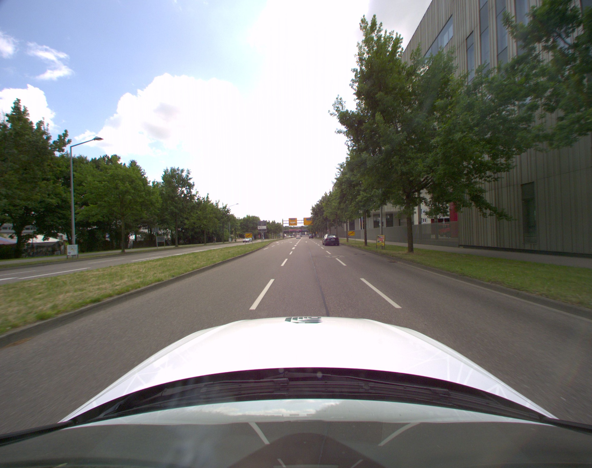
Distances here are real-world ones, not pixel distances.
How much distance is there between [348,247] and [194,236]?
40.5 meters

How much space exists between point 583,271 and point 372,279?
703cm

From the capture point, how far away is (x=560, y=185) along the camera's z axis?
11.3m

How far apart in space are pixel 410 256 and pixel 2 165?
960 inches

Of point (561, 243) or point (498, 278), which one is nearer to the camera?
point (498, 278)

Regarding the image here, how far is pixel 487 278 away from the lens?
20.6ft

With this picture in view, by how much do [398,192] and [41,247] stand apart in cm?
4047

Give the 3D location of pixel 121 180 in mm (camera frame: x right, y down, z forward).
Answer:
(-17541, -5034, 21748)

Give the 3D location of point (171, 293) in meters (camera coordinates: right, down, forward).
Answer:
(-3.28, 1.55, 5.66)

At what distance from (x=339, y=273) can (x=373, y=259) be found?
477 cm

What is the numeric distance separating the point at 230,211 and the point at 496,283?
176ft

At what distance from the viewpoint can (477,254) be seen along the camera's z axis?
42.6 feet

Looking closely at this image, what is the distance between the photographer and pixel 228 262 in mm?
11679

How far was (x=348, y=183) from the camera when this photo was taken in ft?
74.2

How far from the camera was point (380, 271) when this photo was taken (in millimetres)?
8654

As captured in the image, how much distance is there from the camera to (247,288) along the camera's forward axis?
20.4 feet

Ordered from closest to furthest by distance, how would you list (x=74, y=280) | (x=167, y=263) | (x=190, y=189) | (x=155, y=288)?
(x=155, y=288) < (x=74, y=280) < (x=167, y=263) < (x=190, y=189)

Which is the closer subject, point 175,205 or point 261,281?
point 261,281

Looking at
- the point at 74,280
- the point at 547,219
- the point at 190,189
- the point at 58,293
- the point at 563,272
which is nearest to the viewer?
the point at 58,293

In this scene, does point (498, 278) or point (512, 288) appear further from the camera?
point (498, 278)

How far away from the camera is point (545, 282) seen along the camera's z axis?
18.5ft

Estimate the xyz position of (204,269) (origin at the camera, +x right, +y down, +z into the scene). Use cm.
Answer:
(-399, 152, 926)

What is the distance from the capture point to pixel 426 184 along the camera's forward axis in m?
13.5
